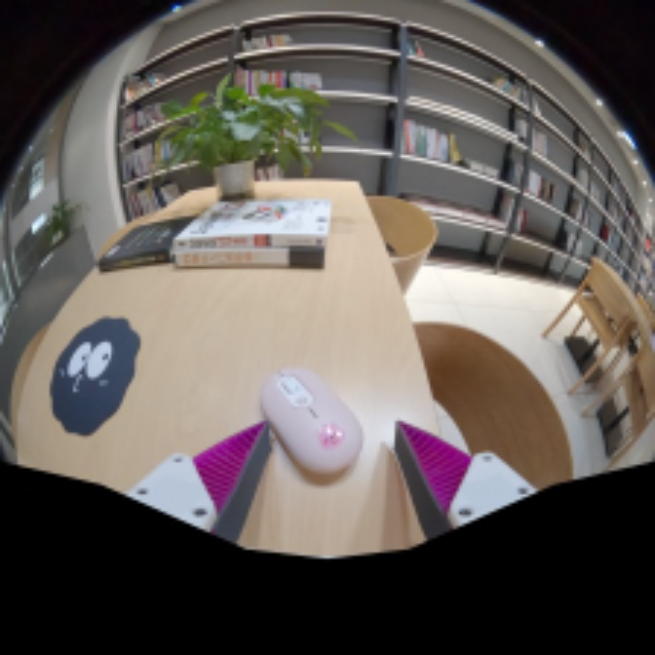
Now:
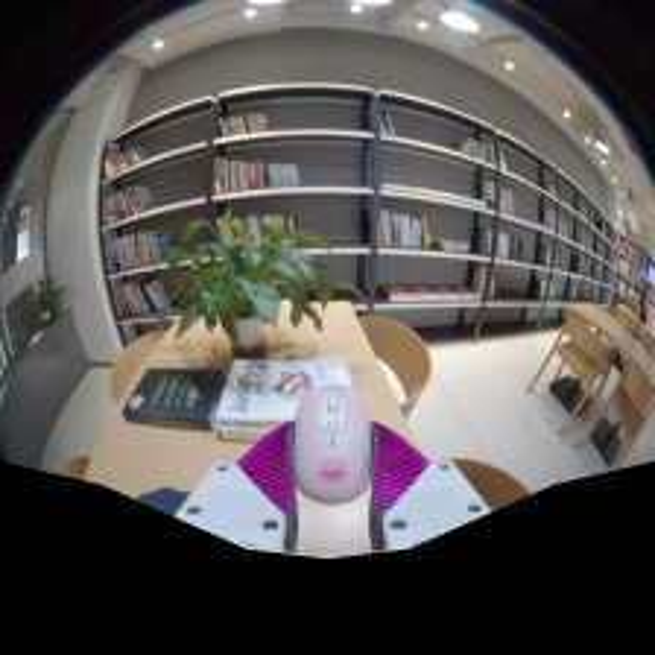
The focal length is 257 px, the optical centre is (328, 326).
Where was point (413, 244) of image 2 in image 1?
[439, 157]
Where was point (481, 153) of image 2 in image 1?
[514, 93]
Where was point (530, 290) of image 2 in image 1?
[558, 240]
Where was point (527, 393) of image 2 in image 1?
[542, 338]
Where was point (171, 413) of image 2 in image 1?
[137, 251]
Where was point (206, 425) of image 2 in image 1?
[166, 256]
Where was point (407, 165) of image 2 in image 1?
[437, 87]
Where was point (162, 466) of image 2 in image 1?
[112, 299]
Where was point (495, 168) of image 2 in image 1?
[529, 109]
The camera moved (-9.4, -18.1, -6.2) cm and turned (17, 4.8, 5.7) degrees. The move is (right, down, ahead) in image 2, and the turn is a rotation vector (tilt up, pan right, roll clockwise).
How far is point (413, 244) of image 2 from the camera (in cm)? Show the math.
In image 1: (439, 157)
Lens distortion: too large to triangulate
Estimated depth ≈ 187.5 cm
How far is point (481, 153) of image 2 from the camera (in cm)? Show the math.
In image 1: (514, 93)
Lens distortion: too large to triangulate
Estimated depth ≈ 148.1 cm
